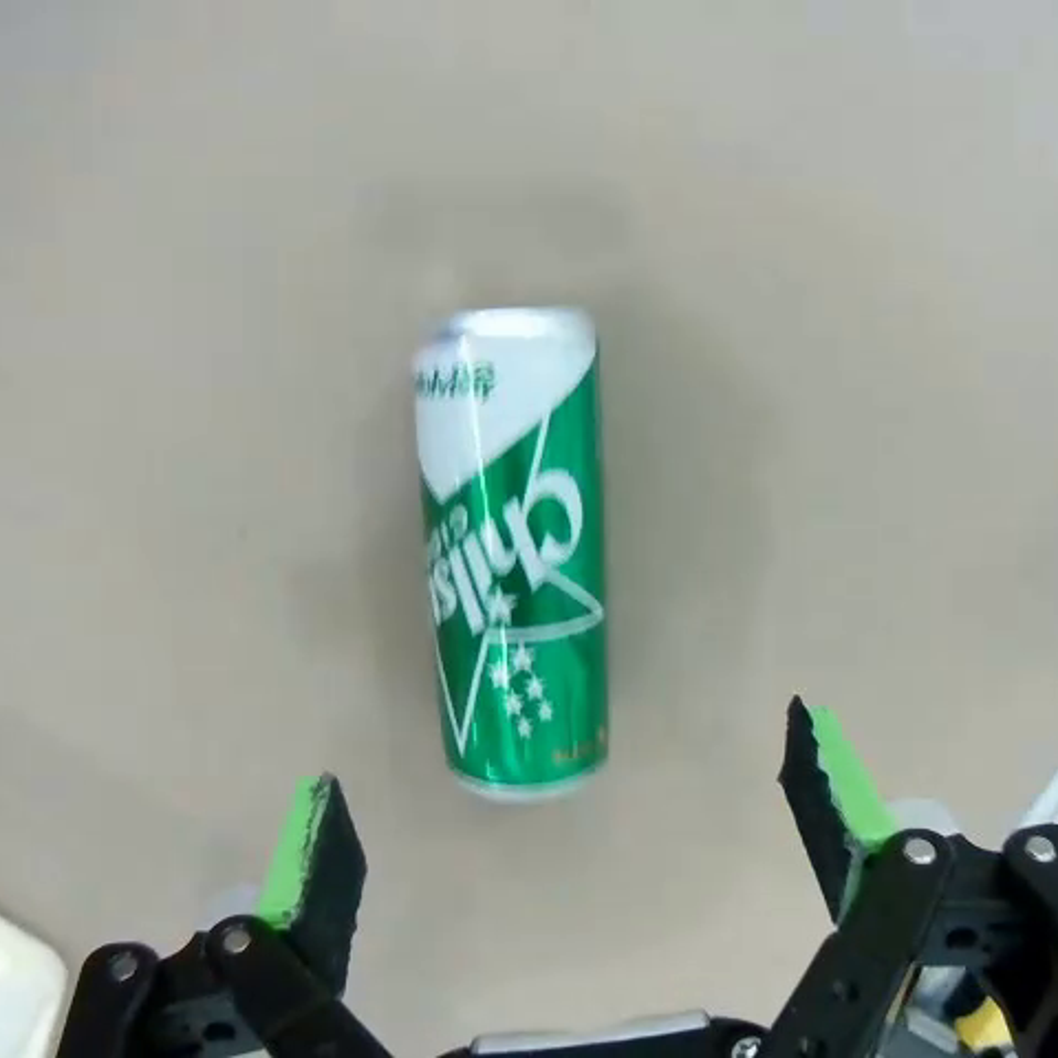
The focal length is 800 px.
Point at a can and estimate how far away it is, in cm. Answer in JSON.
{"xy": [508, 375], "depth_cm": 19.3}
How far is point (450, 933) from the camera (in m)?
0.28
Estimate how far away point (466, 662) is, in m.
0.21
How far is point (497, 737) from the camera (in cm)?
21.5
